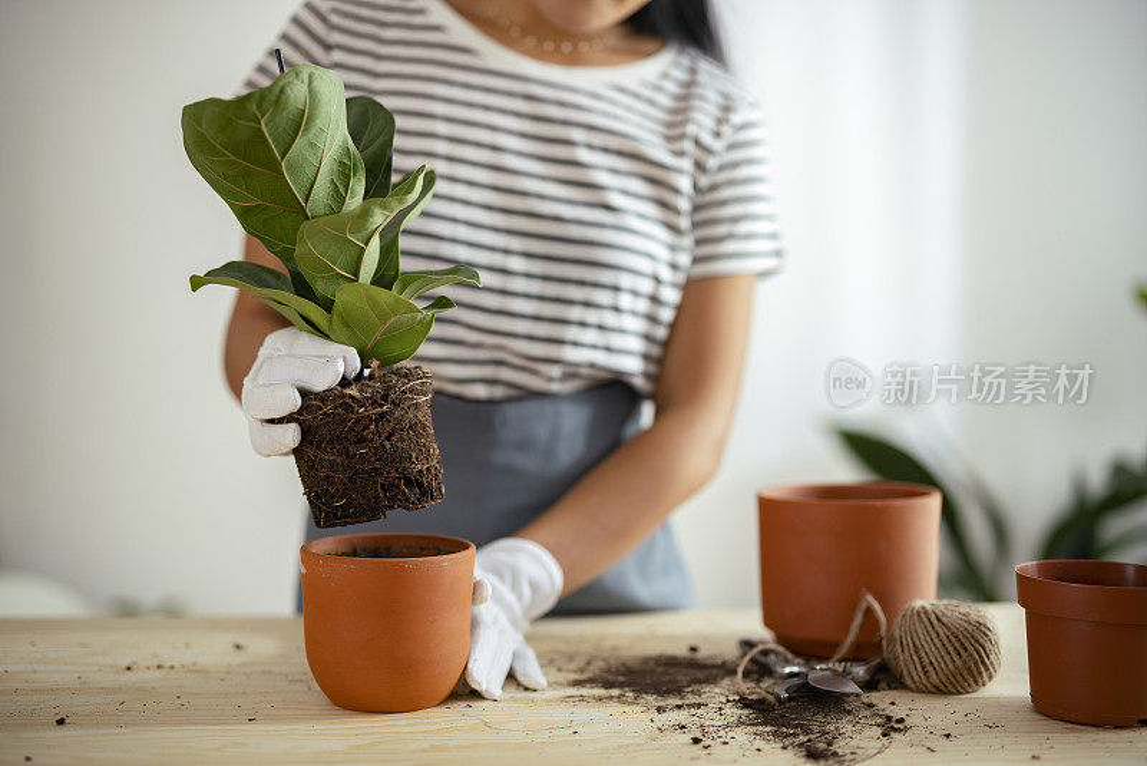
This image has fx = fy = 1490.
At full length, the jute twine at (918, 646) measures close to 18.7 cm.
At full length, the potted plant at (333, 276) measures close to 29.9 cm.
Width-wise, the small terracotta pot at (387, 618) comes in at 12.4 cm.
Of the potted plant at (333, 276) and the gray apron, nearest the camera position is the potted plant.
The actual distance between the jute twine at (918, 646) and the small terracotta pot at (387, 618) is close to 39.0 cm.
